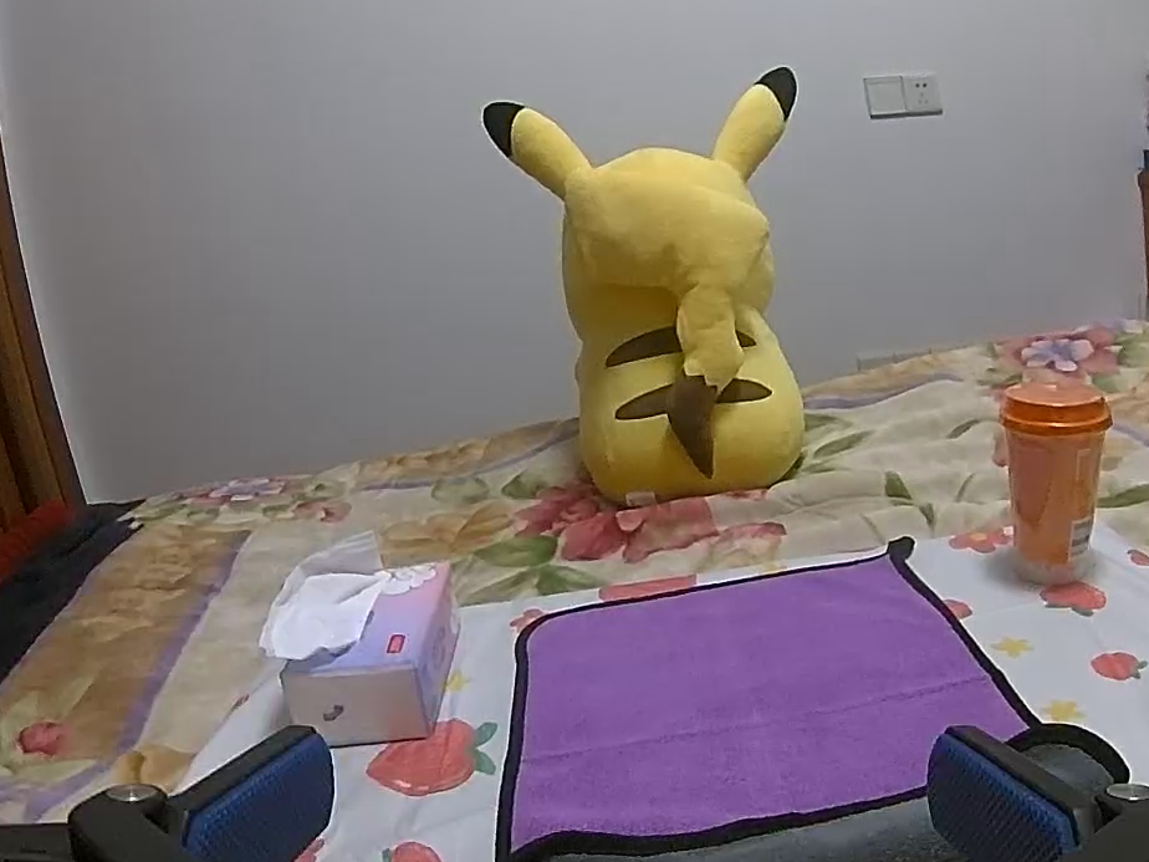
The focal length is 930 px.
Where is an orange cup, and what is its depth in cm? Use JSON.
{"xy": [1055, 483], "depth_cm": 59.1}
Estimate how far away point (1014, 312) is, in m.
1.933
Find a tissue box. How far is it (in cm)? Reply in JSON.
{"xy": [372, 661], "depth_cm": 53.6}
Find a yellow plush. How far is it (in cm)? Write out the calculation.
Position in the image: (685, 355)
Opposite edges: (645, 148), (685, 494)
Span in the image = sqrt((685 - 645)^2 + (494 - 148)^2) = 348 px
Actual span ≈ 35.5 cm
Distance from the camera = focal length * actual span / span in the image = 930 * 35.5 / 348 = 94.9 cm
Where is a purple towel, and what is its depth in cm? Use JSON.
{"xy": [739, 704], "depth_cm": 53.8}
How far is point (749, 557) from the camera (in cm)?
78.0
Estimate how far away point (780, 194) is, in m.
1.817
